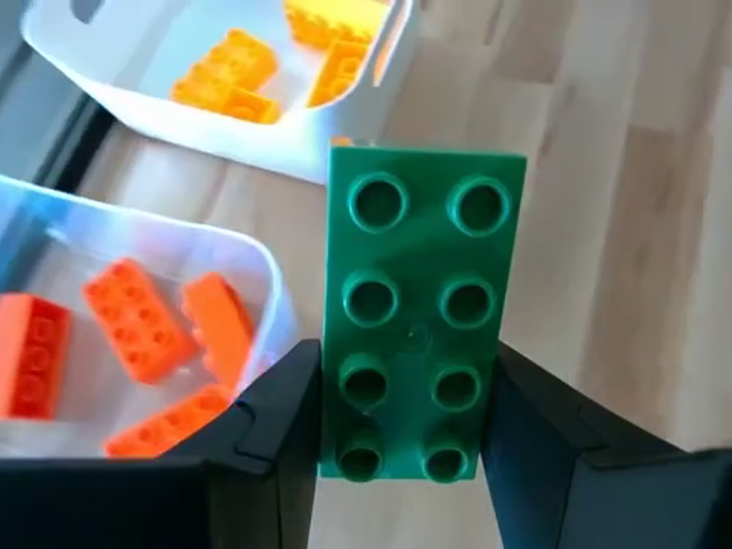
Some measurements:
- Give the pixel coordinates of a green block.
- x=421, y=330
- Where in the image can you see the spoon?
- I can't tell, because I don't see any spoon.
- Please report the distance between the lens and pixel x=235, y=351.
- Close to 23.0 cm.
- How distant is pixel x=253, y=316 from pixel x=513, y=415?
- Approximately 20.5 cm.
